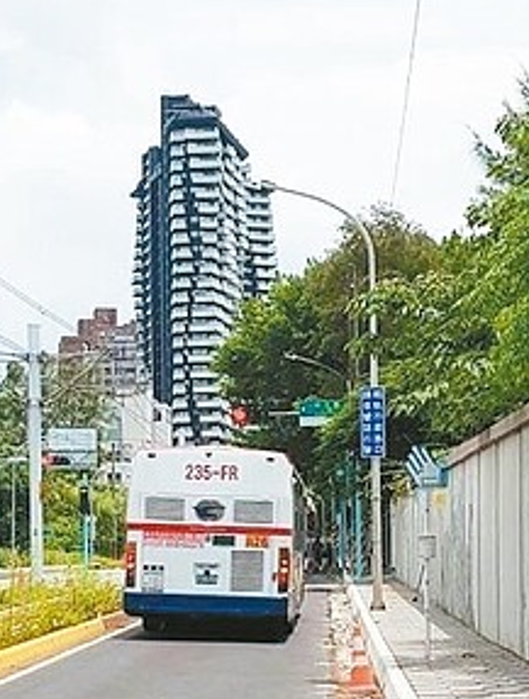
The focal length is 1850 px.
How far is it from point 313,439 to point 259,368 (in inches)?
205

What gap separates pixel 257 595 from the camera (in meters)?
29.3

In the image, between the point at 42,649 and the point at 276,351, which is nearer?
the point at 42,649

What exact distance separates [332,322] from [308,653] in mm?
37706

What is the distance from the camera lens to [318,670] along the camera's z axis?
2352cm

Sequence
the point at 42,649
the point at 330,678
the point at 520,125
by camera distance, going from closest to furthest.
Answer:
1. the point at 520,125
2. the point at 330,678
3. the point at 42,649

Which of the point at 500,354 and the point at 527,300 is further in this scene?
the point at 500,354

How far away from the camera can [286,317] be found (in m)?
71.3

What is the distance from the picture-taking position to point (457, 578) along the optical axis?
102 ft

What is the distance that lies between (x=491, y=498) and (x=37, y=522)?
23092 millimetres

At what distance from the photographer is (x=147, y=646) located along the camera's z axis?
28221mm

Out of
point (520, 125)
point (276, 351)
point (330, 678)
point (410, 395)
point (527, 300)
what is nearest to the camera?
point (527, 300)

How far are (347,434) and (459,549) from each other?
21268mm

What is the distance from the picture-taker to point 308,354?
229 ft

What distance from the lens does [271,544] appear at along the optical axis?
2951cm

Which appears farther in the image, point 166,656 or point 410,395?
point 410,395

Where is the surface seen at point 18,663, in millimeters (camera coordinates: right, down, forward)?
(-3302, 4211, 24571)

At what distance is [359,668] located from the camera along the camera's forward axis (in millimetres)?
23431

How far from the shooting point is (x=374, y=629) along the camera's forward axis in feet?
90.0

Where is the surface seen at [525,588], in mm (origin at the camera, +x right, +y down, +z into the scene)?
(2961, 2708, 20975)

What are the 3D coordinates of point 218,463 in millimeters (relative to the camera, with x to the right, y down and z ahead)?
(-743, 1839, 29733)

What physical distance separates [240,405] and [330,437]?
768 inches

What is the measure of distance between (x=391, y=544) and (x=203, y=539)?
30937 mm
